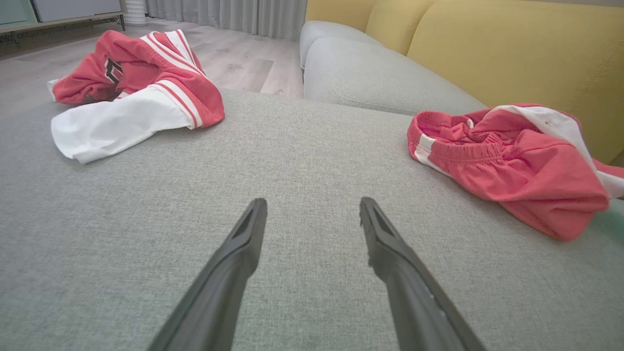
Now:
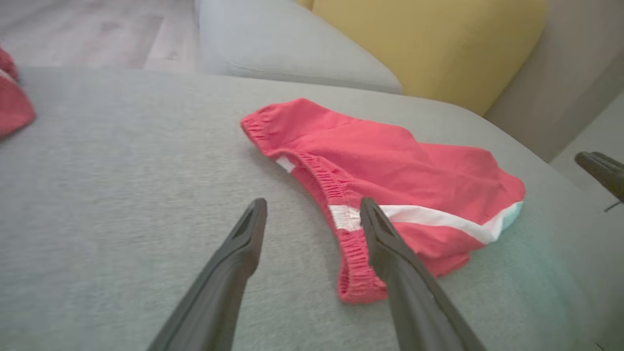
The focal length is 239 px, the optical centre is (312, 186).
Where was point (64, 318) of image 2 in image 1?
[262, 256]
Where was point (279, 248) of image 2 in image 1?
[421, 244]
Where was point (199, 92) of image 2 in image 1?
[333, 114]
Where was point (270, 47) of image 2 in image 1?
[377, 84]
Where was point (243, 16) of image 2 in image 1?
[351, 60]
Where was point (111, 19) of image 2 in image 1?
[235, 61]
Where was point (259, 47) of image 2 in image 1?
[367, 84]
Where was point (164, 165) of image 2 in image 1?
[319, 162]
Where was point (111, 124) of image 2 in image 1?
[277, 129]
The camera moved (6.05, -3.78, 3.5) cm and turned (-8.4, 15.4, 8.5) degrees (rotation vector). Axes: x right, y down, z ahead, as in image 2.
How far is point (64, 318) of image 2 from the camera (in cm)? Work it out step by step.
Match in image 1: (262, 256)
Lens distortion: too large to triangulate
Estimated depth ~ 11.6 cm
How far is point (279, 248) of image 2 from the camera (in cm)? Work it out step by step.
Match in image 1: (421, 244)
Lens distortion: small
Corrected for the turn = (421, 244) rotated by (8.4, -15.4, -8.5) degrees = (353, 194)
Shift in x = 353 - 279 = 74 px
Pixels from centre = 353 - 312 = 41 px
Depth = (focal length * move right - pixels from centre * move ahead) / shift = (239 * 6.05 - 41 * 3.5) / 74 = (1445.95 - 143.5) / 74 = 1302.45 / 74 = 17.6 cm
